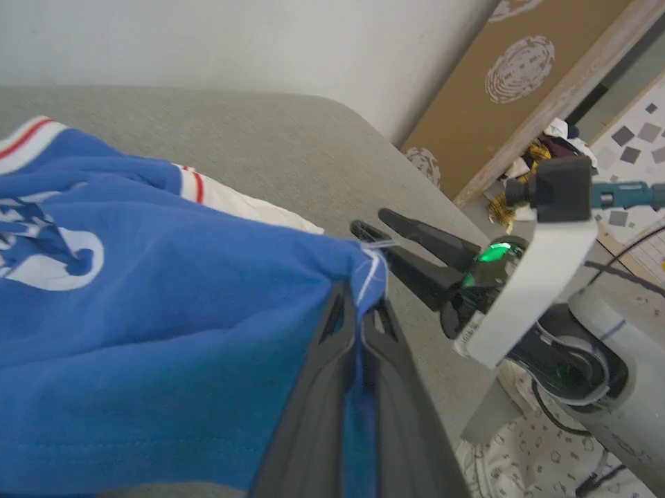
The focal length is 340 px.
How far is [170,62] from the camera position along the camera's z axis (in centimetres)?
52.6

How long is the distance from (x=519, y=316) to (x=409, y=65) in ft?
2.832

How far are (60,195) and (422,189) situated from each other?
1.425 feet

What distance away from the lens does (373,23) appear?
687mm

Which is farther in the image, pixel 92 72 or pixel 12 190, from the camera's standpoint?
pixel 92 72

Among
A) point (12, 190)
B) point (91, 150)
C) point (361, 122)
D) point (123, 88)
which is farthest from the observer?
point (361, 122)

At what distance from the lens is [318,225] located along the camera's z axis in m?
0.352

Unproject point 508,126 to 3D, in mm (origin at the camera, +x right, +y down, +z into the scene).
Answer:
(454, -320, 842)

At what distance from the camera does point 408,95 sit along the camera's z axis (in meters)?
0.955

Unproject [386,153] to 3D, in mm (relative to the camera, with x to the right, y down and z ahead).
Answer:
(87, -153, 548)

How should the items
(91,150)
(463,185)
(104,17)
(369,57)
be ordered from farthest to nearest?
(463,185) > (369,57) > (104,17) > (91,150)

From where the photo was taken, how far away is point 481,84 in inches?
33.73

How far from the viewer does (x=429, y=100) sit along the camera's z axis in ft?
3.440

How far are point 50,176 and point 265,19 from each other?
0.473 meters

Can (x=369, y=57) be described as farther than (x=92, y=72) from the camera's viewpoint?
Yes

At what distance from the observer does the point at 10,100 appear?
0.313 m

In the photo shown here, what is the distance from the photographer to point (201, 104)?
1.385 feet

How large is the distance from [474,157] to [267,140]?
28.14 inches

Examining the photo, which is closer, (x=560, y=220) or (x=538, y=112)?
(x=560, y=220)

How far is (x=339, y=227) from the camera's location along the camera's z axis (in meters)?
0.366

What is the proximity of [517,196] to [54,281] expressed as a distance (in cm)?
25.5

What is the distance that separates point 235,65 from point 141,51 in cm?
14.5

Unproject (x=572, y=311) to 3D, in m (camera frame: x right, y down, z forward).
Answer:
(0.136, 0.036, 0.176)
